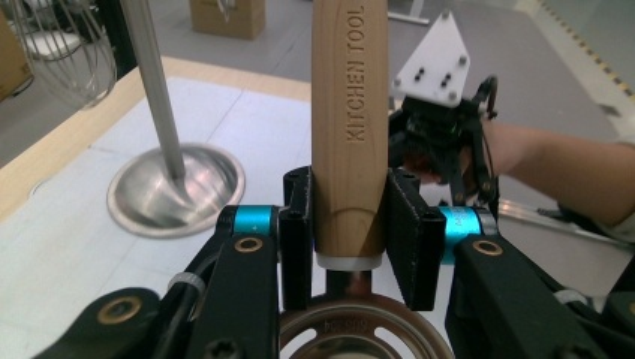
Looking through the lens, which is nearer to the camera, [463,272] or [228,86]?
[463,272]

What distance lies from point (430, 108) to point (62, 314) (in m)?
0.341

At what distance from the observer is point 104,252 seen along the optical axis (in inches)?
12.04

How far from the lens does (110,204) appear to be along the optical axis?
0.341 m

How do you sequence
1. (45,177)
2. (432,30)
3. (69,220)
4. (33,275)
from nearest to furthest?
(432,30), (33,275), (69,220), (45,177)

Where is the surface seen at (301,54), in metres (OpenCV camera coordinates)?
(-0.104, -0.814, 2.110)

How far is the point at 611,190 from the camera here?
13.27 inches

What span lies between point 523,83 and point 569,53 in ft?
3.042

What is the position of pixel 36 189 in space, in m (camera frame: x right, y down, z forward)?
(-0.305, 0.010, 0.349)

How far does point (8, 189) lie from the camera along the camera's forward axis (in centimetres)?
35.0

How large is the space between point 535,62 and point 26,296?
2.960 meters

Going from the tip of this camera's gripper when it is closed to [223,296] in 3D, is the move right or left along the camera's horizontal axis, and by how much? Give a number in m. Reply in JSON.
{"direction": "left", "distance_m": 0.025}

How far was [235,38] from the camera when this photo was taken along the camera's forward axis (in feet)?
7.132

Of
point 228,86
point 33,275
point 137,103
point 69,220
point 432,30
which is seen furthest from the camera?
point 228,86

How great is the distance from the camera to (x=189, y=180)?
1.214ft

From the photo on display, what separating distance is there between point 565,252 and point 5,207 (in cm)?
85.1

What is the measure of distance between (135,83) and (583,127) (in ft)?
7.096

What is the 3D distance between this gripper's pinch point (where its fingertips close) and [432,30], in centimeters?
20.7

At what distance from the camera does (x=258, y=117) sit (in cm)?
48.3

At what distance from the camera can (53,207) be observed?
33.4 cm

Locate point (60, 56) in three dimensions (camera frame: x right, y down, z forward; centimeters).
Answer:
(-140.4, -67.6, 176.0)

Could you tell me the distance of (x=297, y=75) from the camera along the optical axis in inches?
74.90

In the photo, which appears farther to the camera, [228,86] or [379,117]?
[228,86]

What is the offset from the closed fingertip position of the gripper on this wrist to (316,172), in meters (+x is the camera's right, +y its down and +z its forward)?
(-0.010, -0.009, -0.027)

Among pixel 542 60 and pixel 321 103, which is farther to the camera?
pixel 542 60

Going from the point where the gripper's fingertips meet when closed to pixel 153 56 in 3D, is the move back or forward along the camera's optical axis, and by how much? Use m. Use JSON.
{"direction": "forward", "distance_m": 0.153}

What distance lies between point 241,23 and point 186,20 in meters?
0.510
